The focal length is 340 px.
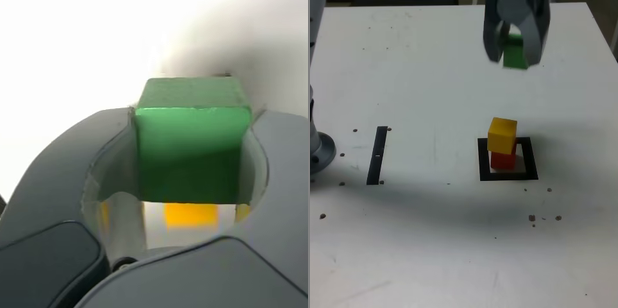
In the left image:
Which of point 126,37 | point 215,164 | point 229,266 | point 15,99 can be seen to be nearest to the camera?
point 229,266

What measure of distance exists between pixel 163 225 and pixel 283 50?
8.32 inches

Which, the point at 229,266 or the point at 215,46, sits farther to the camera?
the point at 215,46

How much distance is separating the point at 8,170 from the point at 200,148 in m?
0.291

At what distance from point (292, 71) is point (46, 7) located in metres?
0.210

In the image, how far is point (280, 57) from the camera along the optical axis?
284 mm

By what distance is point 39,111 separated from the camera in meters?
0.318

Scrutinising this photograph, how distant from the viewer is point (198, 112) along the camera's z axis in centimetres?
11.1

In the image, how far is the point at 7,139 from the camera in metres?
0.334

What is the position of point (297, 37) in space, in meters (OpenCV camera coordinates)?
(0.115, -0.093, 0.275)

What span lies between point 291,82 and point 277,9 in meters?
0.062

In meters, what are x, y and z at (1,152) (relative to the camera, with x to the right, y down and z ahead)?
(-0.156, -0.001, 0.343)

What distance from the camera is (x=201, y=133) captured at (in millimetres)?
114

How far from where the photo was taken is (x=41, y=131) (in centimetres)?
32.8

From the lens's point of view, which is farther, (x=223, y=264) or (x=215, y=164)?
(x=215, y=164)

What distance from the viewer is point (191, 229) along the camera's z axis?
1.244 feet

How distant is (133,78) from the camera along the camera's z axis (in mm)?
298

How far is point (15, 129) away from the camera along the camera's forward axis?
0.329 m

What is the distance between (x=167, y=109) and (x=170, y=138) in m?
0.010

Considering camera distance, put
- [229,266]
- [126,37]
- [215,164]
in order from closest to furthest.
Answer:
[229,266], [215,164], [126,37]

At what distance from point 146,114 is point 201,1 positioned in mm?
189

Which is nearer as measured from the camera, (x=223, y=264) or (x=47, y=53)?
(x=223, y=264)

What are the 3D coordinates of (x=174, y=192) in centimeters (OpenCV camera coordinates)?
(0.7, 1.4, 12.5)
